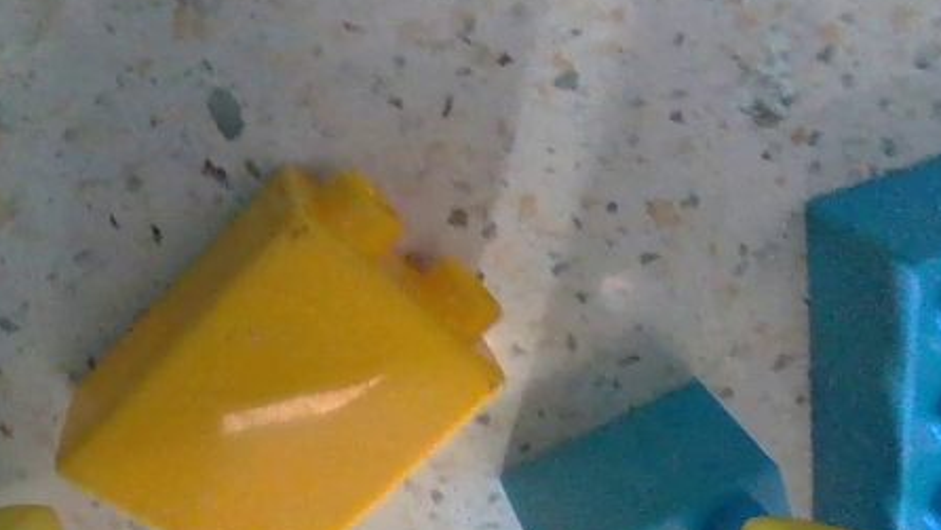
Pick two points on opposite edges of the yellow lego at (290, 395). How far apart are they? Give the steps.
Actual size ~ 3.3 cm
Endpoints: (175, 286), (389, 490)
Size in the image = sqrt((389 - 175)**2 + (490 - 286)**2) = 296 px
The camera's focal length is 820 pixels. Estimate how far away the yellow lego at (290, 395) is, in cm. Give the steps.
Depth = focal length * actual size / size in the image = 820 * 3.3 / 296 = 9.1 cm
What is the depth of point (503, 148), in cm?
9.5
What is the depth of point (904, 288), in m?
0.092
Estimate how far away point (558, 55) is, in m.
0.091
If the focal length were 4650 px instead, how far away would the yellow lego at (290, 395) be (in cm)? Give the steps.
Depth = focal length * actual size / size in the image = 4650 * 3.3 / 296 = 51.8 cm
